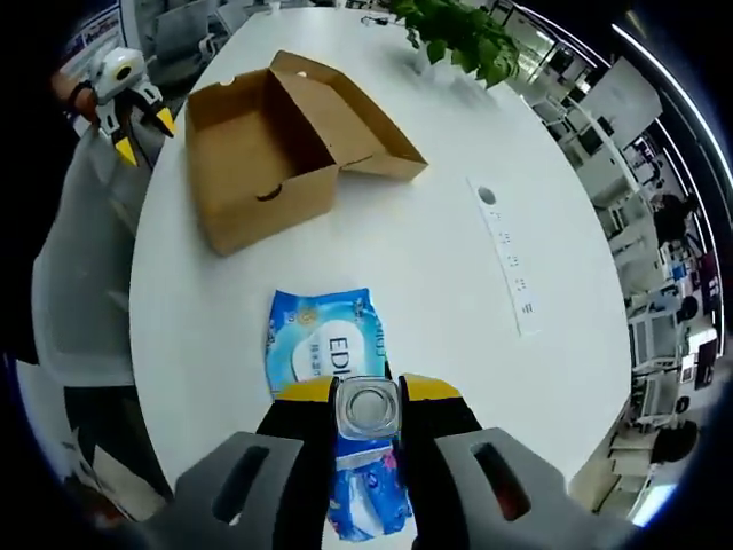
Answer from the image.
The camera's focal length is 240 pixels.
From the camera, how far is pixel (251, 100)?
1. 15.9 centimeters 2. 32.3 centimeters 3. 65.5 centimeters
2. 32.3 centimeters
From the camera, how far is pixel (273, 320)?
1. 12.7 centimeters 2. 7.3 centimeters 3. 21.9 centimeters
3. 21.9 centimeters
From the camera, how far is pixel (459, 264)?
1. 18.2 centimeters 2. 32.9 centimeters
2. 32.9 centimeters
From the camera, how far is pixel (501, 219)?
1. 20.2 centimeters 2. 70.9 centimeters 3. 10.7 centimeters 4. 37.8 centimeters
4. 37.8 centimeters
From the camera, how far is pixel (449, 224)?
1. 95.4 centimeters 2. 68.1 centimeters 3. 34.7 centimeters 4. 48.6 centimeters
3. 34.7 centimeters
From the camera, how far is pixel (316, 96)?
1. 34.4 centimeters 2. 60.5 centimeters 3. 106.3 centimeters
1. 34.4 centimeters
